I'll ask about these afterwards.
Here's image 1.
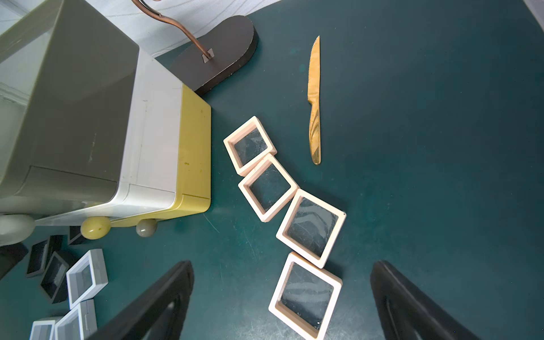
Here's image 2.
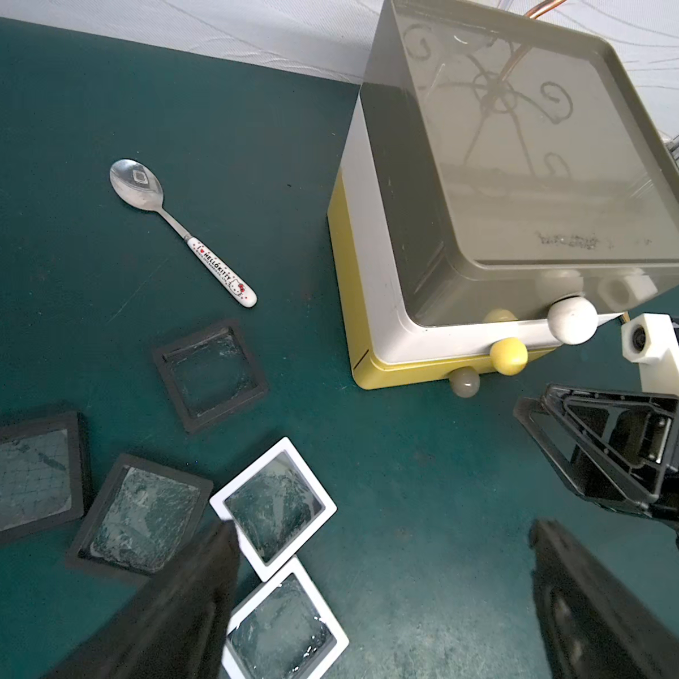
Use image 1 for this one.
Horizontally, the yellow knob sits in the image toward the left.
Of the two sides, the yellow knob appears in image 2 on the right.
